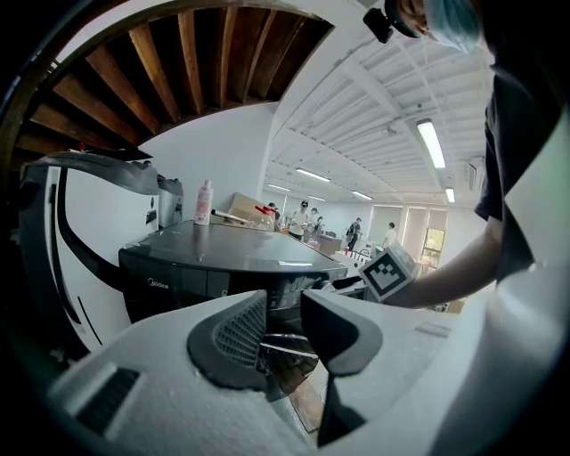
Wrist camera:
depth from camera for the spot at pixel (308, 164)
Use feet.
12.7 feet
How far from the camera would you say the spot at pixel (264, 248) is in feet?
1.5 feet
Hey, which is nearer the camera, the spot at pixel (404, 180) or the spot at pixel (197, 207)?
the spot at pixel (197, 207)
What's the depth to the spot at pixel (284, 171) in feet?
14.9 feet
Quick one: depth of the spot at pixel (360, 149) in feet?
8.0 feet
